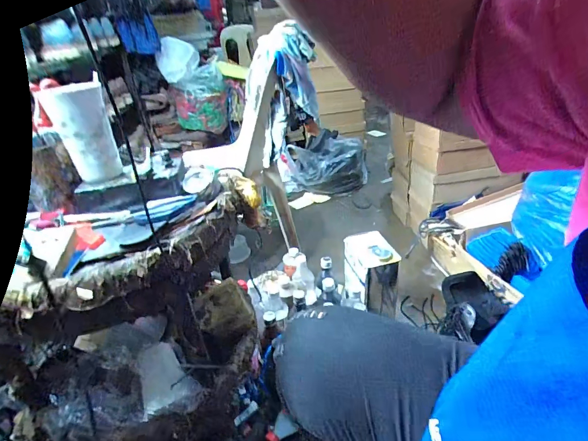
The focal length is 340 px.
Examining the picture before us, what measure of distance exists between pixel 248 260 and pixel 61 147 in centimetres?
86.9

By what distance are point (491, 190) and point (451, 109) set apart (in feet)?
3.488

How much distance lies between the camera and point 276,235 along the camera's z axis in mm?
1341

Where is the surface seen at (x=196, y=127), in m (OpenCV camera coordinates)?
(-0.505, -0.484, 1.783)

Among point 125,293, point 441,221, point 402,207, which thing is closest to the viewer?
point 125,293

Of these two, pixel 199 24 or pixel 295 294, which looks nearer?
pixel 295 294

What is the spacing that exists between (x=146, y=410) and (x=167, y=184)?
0.331 m

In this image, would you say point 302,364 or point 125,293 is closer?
point 125,293

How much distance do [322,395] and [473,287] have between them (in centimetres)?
51.6

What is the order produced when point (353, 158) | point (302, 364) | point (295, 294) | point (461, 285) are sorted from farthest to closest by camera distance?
point (353, 158)
point (295, 294)
point (461, 285)
point (302, 364)

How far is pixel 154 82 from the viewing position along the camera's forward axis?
5.389ft

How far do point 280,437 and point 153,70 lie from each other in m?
1.589

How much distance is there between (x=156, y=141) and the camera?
177.2 centimetres

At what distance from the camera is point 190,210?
49.7cm

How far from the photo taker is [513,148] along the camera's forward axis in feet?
0.778

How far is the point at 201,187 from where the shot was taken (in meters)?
0.558

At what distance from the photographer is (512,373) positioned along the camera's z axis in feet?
0.481

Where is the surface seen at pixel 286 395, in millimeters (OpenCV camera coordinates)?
(-9, 218, 430)

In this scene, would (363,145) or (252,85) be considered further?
(363,145)

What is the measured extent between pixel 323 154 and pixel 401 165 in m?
0.448

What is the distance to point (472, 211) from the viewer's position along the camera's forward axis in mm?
1147

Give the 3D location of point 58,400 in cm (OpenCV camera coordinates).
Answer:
(-33.8, 25.9, 49.5)

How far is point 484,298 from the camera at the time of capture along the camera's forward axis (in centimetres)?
76.9
